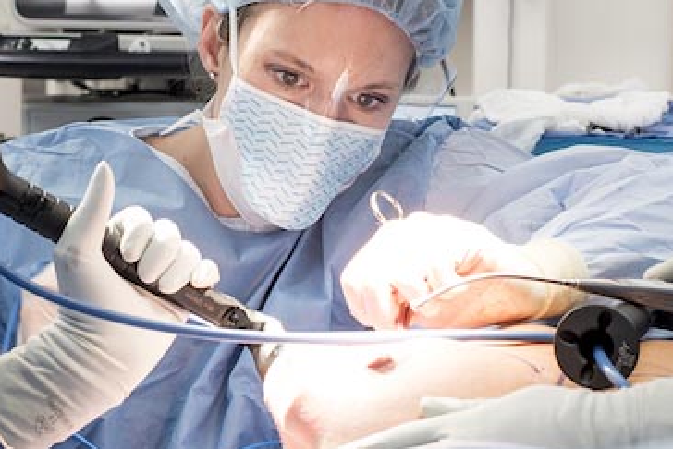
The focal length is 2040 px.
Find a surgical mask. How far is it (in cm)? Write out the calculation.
Location: (283, 156)
Opposite edges: (204, 119), (348, 185)
Size in pixels = √((348 - 204)² + (185 - 119)²) = 158 px
Actual size ≈ 12.6 cm
Distance = focal length × actual size / size in pixels = 2040 × 12.6 / 158 = 162.7 cm
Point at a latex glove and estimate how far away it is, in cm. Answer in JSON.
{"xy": [562, 422], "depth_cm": 113.7}
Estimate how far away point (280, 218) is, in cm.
161.3
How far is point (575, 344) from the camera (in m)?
1.248
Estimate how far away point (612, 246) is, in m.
1.474
